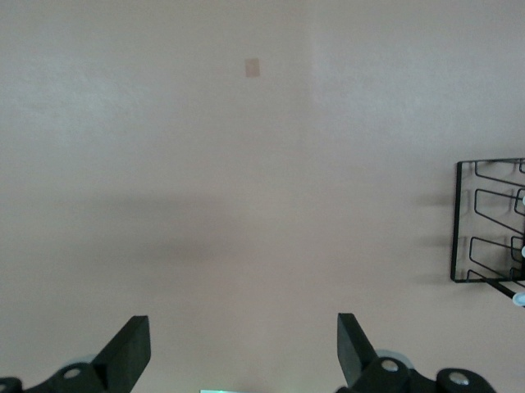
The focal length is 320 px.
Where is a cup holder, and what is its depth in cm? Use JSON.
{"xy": [458, 222], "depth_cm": 57.3}
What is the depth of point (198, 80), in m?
0.545
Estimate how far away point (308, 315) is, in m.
0.619
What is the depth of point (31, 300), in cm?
63.3
